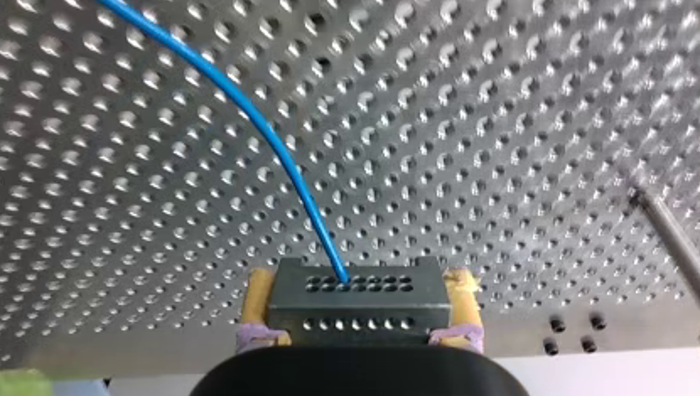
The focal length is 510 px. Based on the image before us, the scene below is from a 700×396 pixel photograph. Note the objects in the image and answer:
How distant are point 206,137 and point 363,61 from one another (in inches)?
3.58

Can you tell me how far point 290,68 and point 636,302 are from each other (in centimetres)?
29.0

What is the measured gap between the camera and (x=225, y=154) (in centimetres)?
27.3

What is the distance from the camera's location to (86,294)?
1.144 ft

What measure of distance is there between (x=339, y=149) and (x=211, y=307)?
16.4cm

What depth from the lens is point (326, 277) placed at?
118 millimetres

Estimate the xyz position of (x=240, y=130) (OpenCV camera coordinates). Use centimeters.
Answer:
(-5.7, -3.5, 26.6)

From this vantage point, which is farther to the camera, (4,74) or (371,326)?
(4,74)

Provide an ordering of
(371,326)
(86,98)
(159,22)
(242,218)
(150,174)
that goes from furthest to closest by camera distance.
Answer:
(242,218)
(150,174)
(86,98)
(159,22)
(371,326)

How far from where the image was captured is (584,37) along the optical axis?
9.17 inches

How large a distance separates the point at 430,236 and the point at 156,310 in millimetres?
202

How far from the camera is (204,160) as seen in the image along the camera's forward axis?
279 millimetres

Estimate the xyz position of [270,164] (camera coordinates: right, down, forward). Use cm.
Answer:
(-4.3, -1.8, 27.8)

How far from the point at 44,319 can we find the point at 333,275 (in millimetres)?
337

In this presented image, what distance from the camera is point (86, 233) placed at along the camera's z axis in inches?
12.26

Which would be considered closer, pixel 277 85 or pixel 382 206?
pixel 277 85

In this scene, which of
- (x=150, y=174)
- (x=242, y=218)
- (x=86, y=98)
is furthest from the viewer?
(x=242, y=218)

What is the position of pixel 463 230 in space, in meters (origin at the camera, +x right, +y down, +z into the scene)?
(0.069, 0.020, 0.310)

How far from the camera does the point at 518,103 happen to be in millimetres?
254

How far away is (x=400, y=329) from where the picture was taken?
11.0 centimetres

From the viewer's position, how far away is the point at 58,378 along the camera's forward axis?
16.49 inches

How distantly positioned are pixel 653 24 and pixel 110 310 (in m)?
0.37
